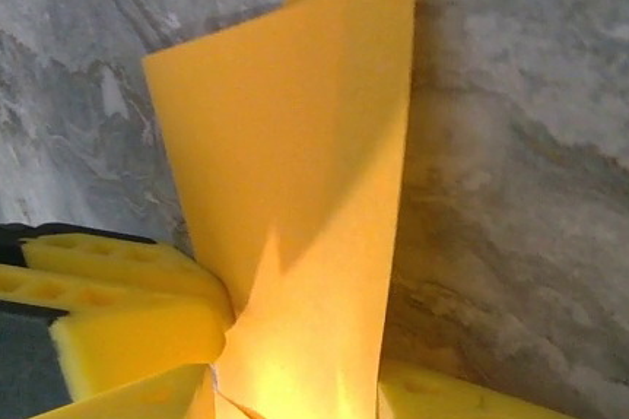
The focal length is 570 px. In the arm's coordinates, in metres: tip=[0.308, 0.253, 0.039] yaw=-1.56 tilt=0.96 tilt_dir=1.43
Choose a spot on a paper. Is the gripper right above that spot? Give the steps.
Paper: pixel (282, 108)
Going straight down, the gripper lands at: (380, 341)
Error right in the picture ≈ -0.028 m
Error up in the picture ≈ 0.039 m
Picture right, in the arm's axes = (cos(yaw), sin(yaw)) = (cos(-1.56), sin(-1.56)) = (0.011, -1.000)
Picture up, in the arm's axes = (-sin(yaw), cos(yaw)) = (1.000, 0.011)
Move = error right * picture right + error up * picture up = -0.028 * (0.011, -1.000) + 0.039 * (1.000, 0.011) = (0.039, 0.028) m
New position = tip + move = (0.308, 0.253) + (0.039, 0.028) = (0.347, 0.281) m
Distance to move = sqrt(0.039^2 + 0.028^2) = 0.048 m
Lined up (within 0.02 m)? 0.048 >= 0.02, so no
